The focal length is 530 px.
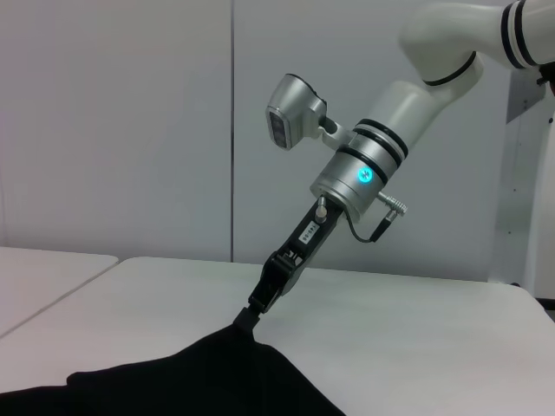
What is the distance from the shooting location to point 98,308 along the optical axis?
619 mm

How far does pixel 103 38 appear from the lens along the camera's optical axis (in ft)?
2.554

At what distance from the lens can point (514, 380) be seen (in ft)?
1.565

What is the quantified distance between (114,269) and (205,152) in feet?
0.711

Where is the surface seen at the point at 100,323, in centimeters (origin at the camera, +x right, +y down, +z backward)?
(-18.5, 12.2, -57.5)

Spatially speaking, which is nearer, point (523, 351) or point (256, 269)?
point (523, 351)

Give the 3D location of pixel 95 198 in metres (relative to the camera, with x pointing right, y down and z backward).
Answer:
(-0.276, -0.020, -0.833)

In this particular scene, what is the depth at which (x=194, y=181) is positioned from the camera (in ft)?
2.639

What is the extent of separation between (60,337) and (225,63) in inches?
17.00

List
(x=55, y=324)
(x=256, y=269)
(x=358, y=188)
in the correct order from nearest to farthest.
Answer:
(x=358, y=188)
(x=55, y=324)
(x=256, y=269)

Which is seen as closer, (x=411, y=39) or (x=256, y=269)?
(x=411, y=39)

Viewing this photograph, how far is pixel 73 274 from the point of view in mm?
731

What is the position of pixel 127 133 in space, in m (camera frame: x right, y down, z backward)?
(-0.218, -0.117, -0.804)

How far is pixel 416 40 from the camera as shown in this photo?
46.6 cm

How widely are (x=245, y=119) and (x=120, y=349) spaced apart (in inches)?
15.29

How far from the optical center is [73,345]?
525 mm

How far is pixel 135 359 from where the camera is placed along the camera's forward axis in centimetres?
49.9

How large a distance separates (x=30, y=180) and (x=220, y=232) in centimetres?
31.3

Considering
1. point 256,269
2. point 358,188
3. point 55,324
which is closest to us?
point 358,188

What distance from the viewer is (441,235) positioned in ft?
2.501

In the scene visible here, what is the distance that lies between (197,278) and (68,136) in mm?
309

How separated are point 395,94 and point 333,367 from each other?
0.258 meters

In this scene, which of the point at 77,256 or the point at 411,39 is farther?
the point at 77,256
